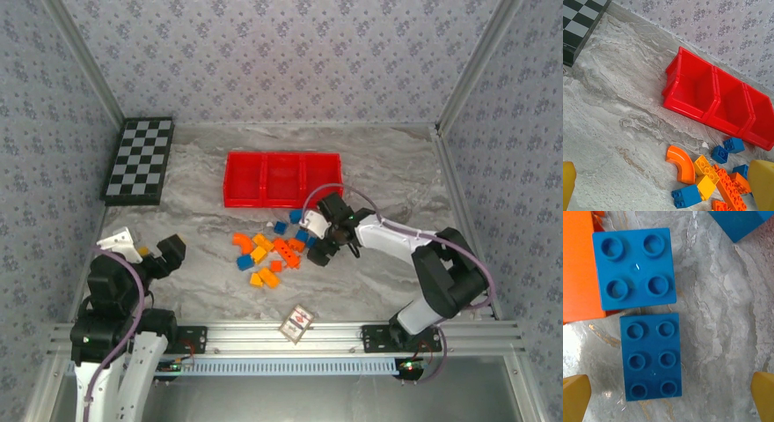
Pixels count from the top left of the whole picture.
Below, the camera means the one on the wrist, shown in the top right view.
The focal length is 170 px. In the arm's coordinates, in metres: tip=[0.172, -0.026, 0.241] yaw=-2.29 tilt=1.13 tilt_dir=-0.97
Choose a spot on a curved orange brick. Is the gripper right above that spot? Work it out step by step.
Curved orange brick: at (681, 162)
Spot straight below the gripper: (590, 207)
Offset right in the image ≈ 0.164 m
Offset up in the image ≈ 0.090 m
Image right, in the arm's axes = (cos(yaw), sin(yaw)) = (cos(-2.29), sin(-2.29)) = (-0.659, -0.752)
Image up, in the arm's axes = (-sin(yaw), cos(yaw)) = (0.752, -0.659)
Move = offset right · image right + offset up · image up = 0.164 · (-0.659, -0.752) + 0.090 · (0.752, -0.659) = (-0.040, -0.183) m
New position = tip + move = (0.172, -0.026) + (-0.040, -0.183) = (0.132, -0.209) m
Distance to move = √((-0.040)² + (-0.183)²) = 0.187 m
Lined up (within 0.02 m)? 0.187 ≥ 0.02, so no
